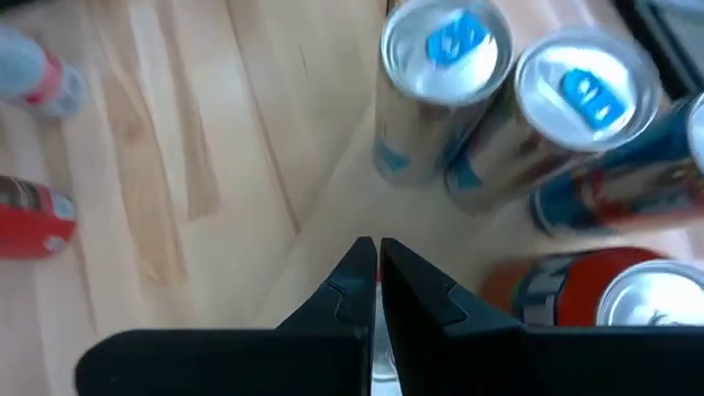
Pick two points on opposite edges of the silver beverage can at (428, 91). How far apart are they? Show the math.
Real size ≈ 4.8 cm
Edge pixels: (378, 89), (492, 94)
Size in pixels = √((492 - 378)² + (94 - 89)²) = 114 px
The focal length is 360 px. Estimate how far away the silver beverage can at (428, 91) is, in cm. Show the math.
Distance = focal length × real size / size in pixels = 360 × 4.8 / 114 = 15.2 cm
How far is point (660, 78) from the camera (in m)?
0.316
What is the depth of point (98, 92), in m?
0.349
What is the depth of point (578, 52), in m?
0.138
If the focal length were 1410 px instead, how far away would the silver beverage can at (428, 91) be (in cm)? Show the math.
Distance = focal length × real size / size in pixels = 1410 × 4.8 / 114 = 59.4 cm
